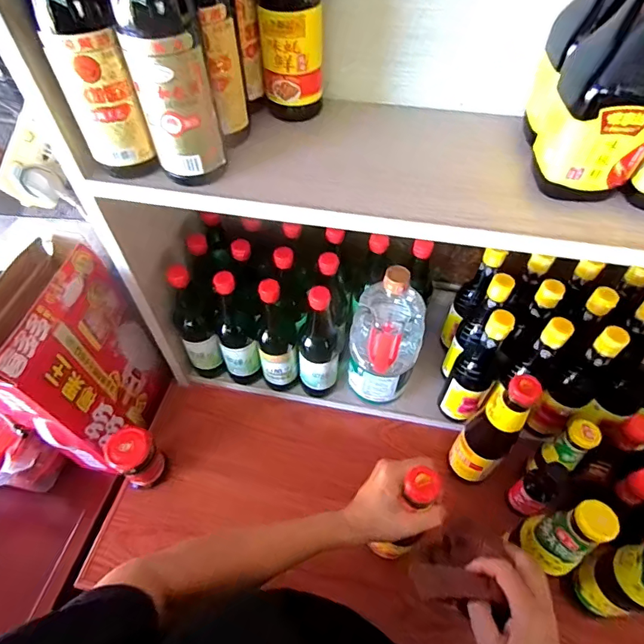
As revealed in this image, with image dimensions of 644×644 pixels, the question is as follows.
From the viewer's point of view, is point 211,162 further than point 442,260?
No

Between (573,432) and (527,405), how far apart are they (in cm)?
12.5

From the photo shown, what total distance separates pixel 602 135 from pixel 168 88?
0.380 metres

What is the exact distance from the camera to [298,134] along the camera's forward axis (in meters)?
0.530

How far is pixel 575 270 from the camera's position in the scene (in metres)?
0.662

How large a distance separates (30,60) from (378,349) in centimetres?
51.3

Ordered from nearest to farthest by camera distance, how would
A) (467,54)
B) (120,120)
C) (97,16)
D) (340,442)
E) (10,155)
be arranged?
(97,16), (120,120), (467,54), (10,155), (340,442)

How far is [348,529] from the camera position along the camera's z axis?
472mm

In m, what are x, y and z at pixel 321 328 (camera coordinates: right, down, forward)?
(-0.001, 0.011, 0.673)

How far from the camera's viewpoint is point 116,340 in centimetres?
68.6

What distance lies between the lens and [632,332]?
626mm

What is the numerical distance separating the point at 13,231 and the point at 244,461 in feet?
1.787

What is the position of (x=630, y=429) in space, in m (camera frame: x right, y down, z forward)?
(0.418, 0.145, 0.587)

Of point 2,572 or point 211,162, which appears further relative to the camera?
point 2,572

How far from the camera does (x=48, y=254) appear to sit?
62.6cm

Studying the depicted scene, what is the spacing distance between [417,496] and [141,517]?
1.671 feet

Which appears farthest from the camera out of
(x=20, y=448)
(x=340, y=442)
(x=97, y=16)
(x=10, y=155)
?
(x=340, y=442)

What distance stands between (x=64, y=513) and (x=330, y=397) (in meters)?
0.566

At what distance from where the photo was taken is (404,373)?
27.62 inches

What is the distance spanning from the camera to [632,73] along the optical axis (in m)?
0.352

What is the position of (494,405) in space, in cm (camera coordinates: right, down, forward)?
(22.6, 10.9, 56.7)

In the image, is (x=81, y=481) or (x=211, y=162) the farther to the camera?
(x=81, y=481)

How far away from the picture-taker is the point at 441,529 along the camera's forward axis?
1.838ft
